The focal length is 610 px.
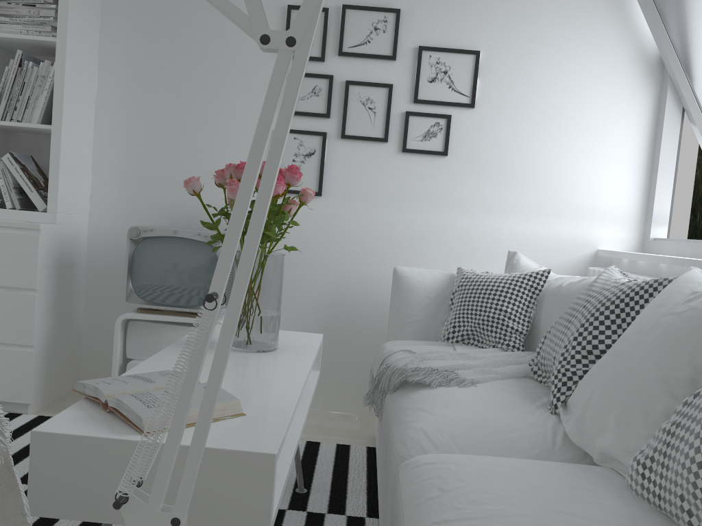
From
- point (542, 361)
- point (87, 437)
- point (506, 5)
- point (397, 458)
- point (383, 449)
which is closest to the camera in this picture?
point (87, 437)

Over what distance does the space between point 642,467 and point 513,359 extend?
3.22ft

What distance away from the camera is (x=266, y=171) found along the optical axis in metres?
0.40

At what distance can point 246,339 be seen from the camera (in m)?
1.88

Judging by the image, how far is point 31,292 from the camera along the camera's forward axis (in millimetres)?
2570

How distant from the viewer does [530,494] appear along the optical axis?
1.14 meters

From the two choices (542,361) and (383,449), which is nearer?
(383,449)

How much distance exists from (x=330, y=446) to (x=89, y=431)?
5.05 ft

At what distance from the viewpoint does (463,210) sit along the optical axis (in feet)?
9.62

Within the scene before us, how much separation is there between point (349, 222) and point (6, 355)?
1612 millimetres

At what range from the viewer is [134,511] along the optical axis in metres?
0.42

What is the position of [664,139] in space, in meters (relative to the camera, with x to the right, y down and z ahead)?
(1.46, -0.57, 2.82)

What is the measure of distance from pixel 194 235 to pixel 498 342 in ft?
4.34

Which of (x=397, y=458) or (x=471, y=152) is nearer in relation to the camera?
(x=397, y=458)

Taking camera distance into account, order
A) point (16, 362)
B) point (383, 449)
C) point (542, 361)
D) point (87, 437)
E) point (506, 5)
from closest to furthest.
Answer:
point (87, 437) < point (383, 449) < point (542, 361) < point (16, 362) < point (506, 5)

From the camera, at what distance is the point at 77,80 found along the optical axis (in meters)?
2.74

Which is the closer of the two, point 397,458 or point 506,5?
point 397,458

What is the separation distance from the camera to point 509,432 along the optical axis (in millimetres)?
1597

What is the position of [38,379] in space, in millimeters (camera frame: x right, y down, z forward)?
(-1357, 504, 2637)

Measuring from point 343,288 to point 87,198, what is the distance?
1.32 meters

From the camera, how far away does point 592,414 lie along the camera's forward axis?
1.45m

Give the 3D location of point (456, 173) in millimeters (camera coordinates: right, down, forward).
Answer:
(506, -430, 2922)

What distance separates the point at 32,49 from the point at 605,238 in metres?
2.84
